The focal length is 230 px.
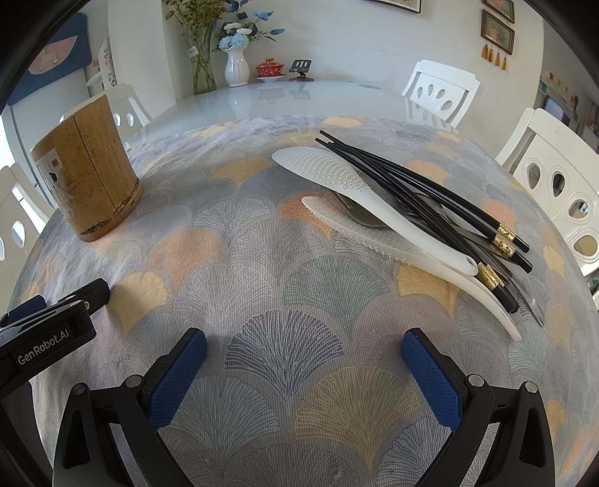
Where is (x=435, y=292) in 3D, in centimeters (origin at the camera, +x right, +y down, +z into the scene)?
(7.8, 1.7, 11.8)

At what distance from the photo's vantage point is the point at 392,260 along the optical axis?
13.1cm

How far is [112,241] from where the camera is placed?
145 millimetres

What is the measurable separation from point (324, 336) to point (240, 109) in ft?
1.479

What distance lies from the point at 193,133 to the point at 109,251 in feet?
0.734

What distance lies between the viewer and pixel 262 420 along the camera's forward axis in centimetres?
8.1

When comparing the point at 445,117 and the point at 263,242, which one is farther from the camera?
the point at 445,117

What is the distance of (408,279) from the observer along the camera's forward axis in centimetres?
12.3

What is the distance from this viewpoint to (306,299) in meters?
0.116

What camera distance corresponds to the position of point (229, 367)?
0.095 meters

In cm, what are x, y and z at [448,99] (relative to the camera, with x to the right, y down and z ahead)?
(39.9, -44.4, 40.8)

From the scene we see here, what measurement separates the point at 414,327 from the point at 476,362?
4.6 centimetres

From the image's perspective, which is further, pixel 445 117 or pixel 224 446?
pixel 445 117

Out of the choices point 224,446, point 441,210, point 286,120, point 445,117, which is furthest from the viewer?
point 445,117

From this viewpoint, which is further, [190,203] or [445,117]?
[445,117]

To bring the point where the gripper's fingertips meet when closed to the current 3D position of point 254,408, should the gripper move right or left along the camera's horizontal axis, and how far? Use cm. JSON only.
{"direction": "left", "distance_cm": 2.1}

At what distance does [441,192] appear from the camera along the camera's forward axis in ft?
0.574

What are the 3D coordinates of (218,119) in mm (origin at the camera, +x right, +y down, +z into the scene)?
(-152, -264, 343)

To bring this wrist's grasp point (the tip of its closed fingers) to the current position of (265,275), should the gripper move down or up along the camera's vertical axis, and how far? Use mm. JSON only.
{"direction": "up", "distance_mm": 30}

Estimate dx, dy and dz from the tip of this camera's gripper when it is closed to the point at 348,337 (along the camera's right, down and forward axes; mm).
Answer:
(21, -1, -25)

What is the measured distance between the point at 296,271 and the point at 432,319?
3.17 inches

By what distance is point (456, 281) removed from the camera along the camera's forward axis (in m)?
0.112

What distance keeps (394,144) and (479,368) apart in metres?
0.247

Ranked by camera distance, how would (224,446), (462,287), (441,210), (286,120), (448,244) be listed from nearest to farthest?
(224,446) < (462,287) < (448,244) < (441,210) < (286,120)

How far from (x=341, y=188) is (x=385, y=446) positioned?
5.89 inches

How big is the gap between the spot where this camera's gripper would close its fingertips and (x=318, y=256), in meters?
0.042

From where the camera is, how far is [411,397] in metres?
0.085
